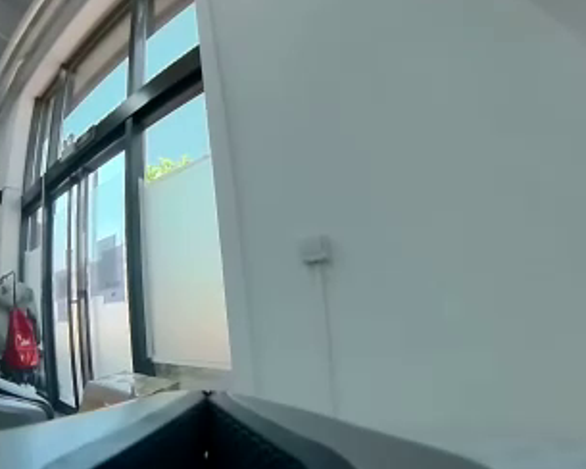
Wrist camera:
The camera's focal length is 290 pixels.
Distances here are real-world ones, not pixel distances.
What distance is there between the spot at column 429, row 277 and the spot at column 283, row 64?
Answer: 0.933 m.
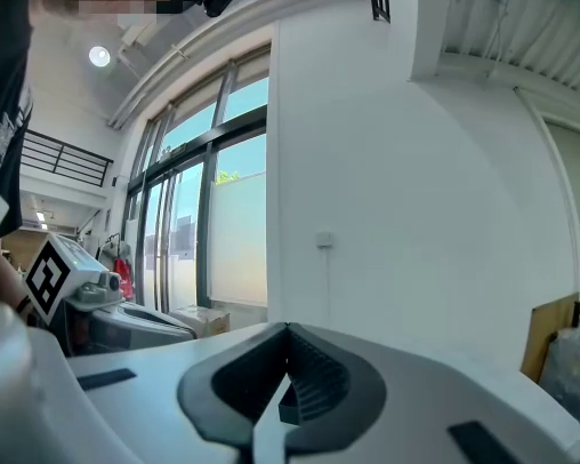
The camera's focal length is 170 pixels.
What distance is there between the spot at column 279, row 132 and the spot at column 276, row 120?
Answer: 0.126 m.
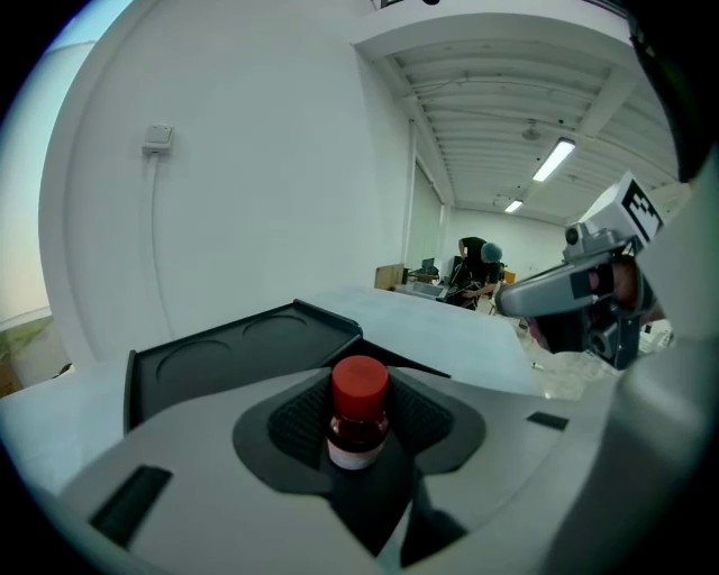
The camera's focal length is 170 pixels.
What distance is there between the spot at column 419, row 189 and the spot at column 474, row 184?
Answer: 1.852 m.
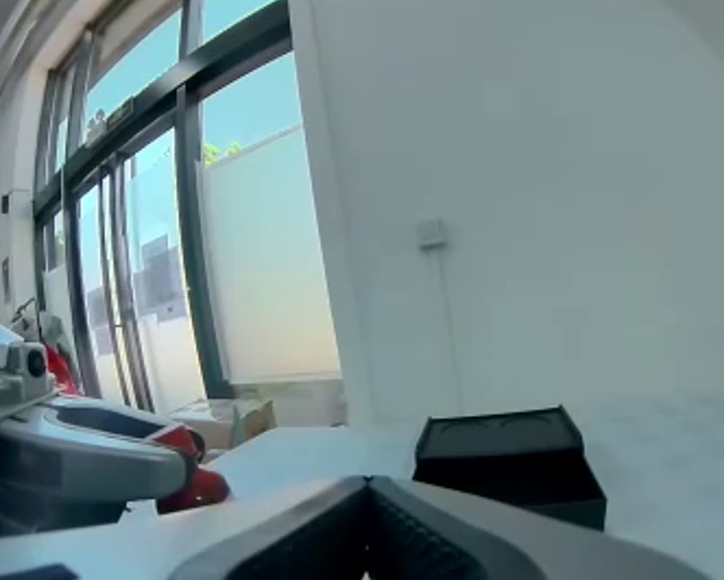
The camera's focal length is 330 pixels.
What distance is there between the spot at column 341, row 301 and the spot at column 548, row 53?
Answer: 1.021 m.
